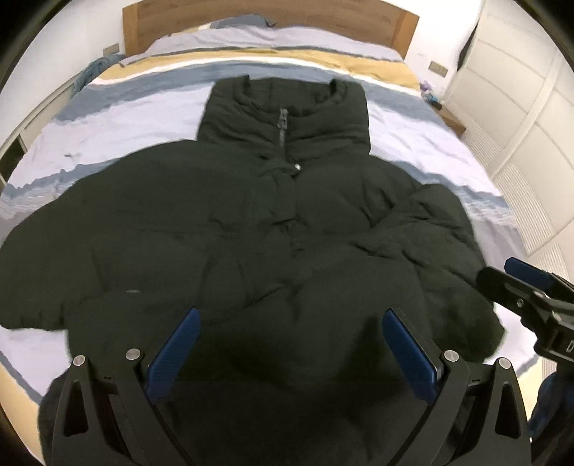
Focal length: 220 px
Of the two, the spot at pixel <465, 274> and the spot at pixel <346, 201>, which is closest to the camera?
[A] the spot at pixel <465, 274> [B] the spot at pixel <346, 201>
[A]
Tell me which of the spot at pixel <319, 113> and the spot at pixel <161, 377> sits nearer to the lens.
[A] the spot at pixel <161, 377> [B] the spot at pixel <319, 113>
[A]
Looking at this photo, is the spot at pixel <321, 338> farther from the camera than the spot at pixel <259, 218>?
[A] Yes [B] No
[B]
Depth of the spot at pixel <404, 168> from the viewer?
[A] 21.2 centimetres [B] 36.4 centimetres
[B]
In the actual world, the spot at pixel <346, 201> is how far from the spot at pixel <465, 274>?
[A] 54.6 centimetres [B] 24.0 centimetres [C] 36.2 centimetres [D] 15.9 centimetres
[D]
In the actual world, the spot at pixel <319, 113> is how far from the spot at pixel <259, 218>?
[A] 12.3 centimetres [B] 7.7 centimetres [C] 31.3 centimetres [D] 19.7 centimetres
[D]
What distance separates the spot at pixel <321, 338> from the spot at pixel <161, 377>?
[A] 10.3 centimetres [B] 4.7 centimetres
[A]
